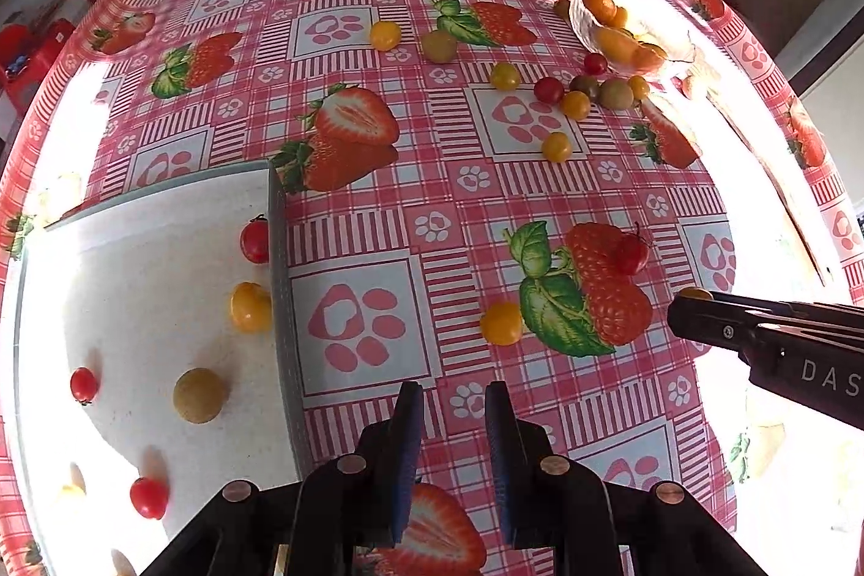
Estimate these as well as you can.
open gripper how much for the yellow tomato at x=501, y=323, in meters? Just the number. 0.021
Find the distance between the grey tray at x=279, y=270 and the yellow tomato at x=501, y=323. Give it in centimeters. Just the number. 10.7
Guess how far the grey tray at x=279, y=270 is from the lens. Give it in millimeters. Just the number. 161
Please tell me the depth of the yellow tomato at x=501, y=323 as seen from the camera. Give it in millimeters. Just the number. 179
